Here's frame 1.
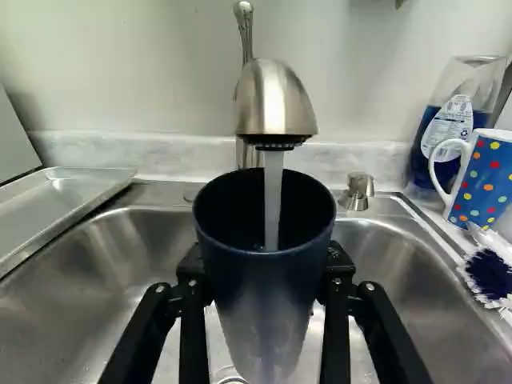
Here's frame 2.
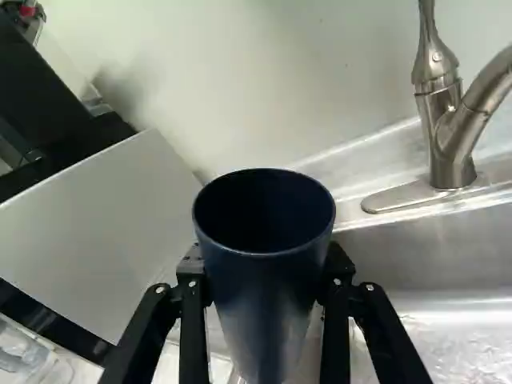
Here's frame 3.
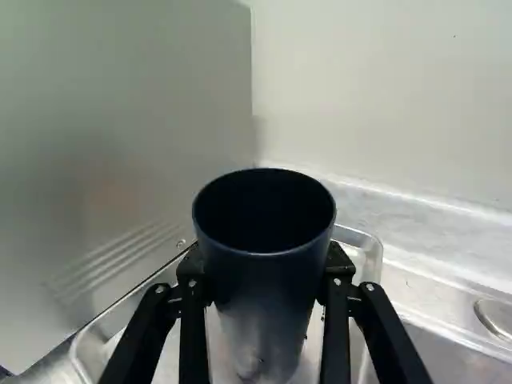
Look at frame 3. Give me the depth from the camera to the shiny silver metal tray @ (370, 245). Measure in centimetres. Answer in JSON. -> {"result_cm": 29.2}
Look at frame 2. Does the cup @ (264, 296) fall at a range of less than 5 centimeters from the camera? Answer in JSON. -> {"result": false}
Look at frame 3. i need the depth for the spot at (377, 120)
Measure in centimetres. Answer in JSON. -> {"result_cm": 28.3}
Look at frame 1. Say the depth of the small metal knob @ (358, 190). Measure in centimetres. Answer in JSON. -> {"result_cm": 32.7}
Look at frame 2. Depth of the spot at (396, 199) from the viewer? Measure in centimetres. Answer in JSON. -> {"result_cm": 32.2}
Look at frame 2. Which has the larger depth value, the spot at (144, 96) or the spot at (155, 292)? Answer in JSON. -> {"result": "spot at (144, 96)"}
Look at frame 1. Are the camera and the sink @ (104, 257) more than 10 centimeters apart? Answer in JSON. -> {"result": true}
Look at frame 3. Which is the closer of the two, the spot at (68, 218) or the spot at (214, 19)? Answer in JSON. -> {"result": "spot at (68, 218)"}
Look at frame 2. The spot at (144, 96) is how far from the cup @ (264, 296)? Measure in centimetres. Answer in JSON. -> {"result_cm": 56.6}
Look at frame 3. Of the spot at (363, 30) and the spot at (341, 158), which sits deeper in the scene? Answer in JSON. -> {"result": "spot at (341, 158)"}
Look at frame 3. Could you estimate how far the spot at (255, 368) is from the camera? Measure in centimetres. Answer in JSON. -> {"result_cm": 14.0}
